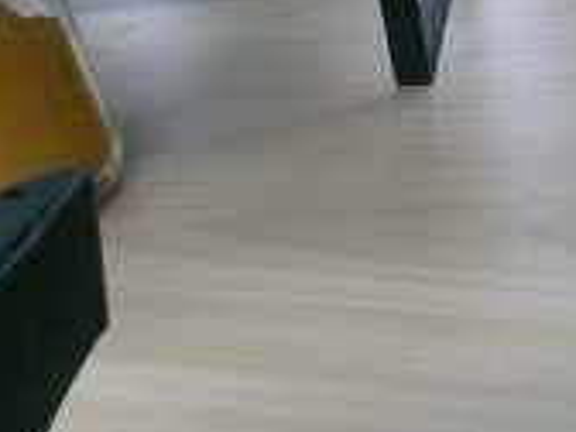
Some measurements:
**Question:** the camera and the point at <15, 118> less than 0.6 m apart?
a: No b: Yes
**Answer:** b

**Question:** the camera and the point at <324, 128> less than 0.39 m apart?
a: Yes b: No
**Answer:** a

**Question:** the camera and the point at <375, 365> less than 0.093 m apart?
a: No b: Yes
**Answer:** a

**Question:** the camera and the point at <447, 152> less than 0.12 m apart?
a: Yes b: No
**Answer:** b

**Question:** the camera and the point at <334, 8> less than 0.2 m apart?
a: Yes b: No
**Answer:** b

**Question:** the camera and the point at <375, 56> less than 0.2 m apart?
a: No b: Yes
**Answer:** a

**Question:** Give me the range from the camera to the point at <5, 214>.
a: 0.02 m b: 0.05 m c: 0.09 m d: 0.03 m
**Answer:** c

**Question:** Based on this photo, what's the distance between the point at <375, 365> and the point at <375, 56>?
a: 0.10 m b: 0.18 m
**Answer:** b

